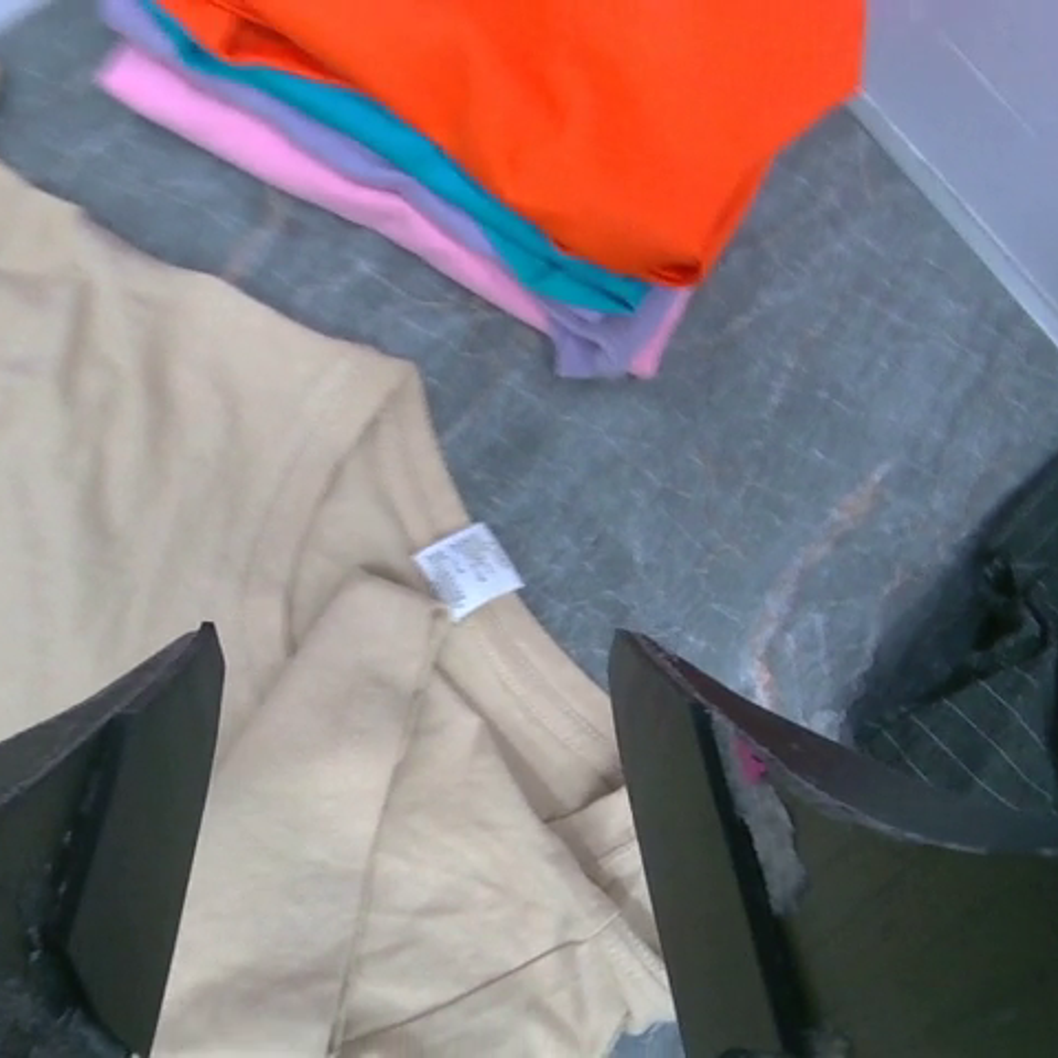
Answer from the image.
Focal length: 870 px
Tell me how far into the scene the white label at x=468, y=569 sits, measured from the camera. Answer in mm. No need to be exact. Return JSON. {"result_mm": 318}
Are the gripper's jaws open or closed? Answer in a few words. They are open.
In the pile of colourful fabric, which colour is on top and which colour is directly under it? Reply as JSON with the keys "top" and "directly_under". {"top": "orange", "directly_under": "teal"}
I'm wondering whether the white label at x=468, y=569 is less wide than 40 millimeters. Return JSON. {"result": true}
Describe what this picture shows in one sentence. A beige garment with a white tag lies on a grey, marble-patterned surface between two dark gripper fingers, with a stack of orange, teal, purple and pink cloth items nearby.
